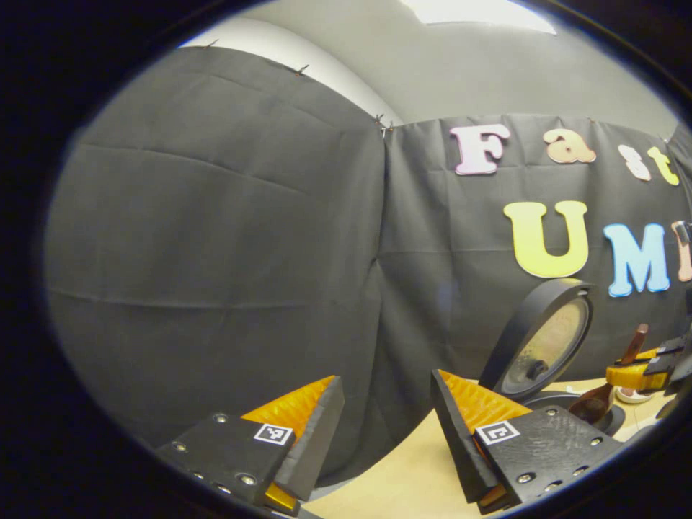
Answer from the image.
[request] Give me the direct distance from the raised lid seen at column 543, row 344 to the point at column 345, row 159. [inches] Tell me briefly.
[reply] Around 40.2 in.
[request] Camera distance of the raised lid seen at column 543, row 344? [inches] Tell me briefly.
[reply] 9.5 in, roughly.
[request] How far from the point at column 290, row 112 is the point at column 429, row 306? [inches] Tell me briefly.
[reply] That's roughly 41.7 in.
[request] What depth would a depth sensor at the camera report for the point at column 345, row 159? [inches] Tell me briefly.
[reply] Its depth is about 37.3 in.
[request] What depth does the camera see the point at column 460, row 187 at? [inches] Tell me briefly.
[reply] It's roughly 34.2 in from the lens.
